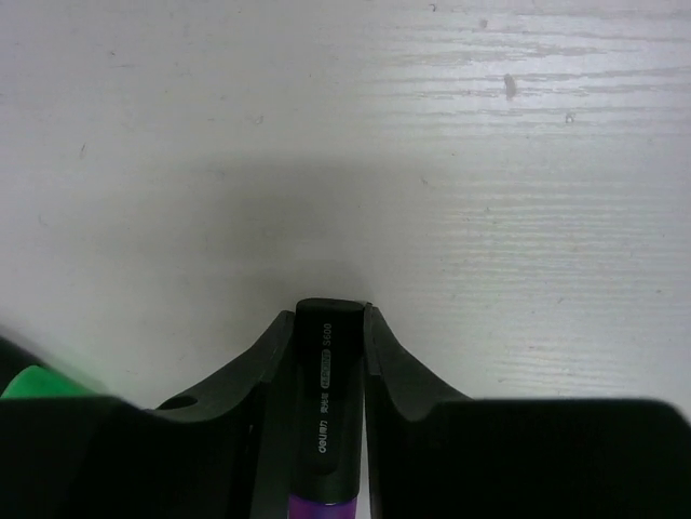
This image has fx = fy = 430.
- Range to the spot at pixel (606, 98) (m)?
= 0.127
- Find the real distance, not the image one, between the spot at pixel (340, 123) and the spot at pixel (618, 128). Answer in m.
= 0.085
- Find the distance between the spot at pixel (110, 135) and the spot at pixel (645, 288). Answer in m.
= 0.187
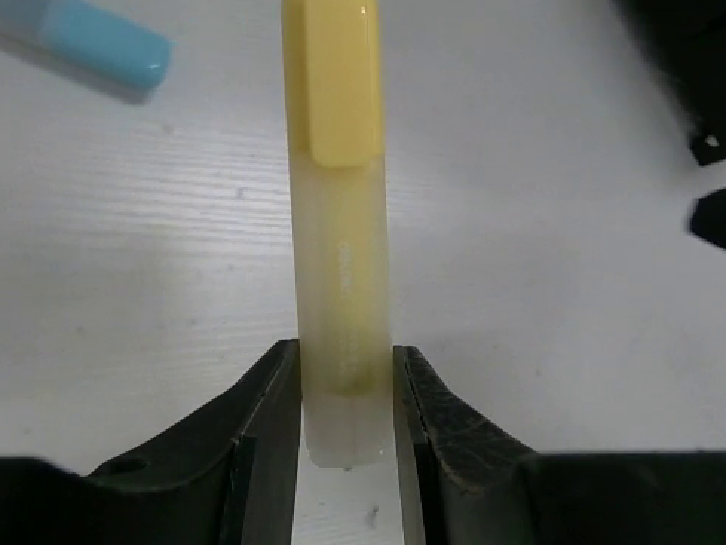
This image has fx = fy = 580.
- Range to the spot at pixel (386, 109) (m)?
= 0.311
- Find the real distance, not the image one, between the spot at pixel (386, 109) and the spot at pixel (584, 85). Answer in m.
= 0.160
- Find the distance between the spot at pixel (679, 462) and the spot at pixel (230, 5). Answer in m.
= 0.292
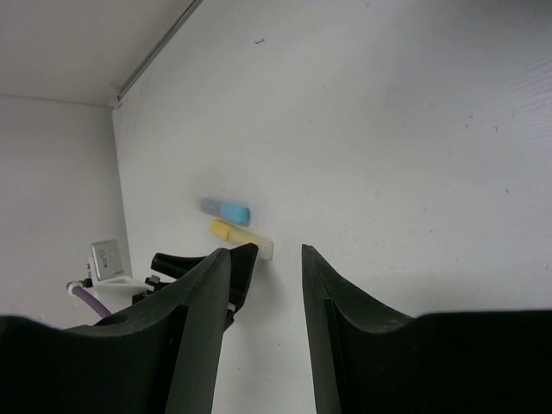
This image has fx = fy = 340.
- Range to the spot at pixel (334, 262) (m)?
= 0.341
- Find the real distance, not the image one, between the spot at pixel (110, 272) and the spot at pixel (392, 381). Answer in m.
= 0.342
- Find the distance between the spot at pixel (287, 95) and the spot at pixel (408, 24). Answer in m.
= 0.141
